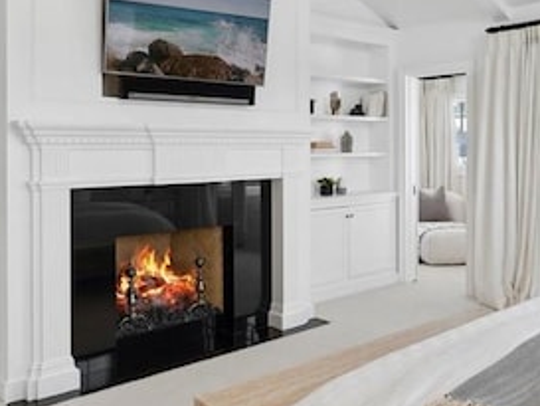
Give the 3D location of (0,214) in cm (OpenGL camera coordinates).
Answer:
(-140, -5, -373)

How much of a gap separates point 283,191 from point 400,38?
215cm

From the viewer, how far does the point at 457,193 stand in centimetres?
827

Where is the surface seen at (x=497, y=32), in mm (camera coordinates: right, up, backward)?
(1873, 1407, -4869)

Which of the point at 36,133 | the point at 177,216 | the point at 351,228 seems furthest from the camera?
the point at 351,228

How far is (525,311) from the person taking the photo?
230 centimetres

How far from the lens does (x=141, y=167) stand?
4.01 m

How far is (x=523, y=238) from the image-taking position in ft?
15.7

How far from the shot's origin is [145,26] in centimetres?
395

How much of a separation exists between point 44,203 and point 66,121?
0.47 meters

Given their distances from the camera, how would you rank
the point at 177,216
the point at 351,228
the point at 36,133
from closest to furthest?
the point at 36,133 < the point at 177,216 < the point at 351,228

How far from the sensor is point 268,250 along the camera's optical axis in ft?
15.7

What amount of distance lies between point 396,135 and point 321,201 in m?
1.08

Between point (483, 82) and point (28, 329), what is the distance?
3685 millimetres

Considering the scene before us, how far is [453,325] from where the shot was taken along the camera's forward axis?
8.92 ft

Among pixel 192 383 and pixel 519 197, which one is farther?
pixel 519 197

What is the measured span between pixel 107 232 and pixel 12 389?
926 mm

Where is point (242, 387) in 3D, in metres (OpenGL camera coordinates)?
(-0.08, -0.61, -2.23)

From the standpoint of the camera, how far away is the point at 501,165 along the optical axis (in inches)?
195

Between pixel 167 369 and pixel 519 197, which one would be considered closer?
pixel 167 369

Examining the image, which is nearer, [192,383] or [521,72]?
[192,383]

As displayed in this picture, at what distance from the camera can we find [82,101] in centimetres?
387

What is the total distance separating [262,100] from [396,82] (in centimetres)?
178
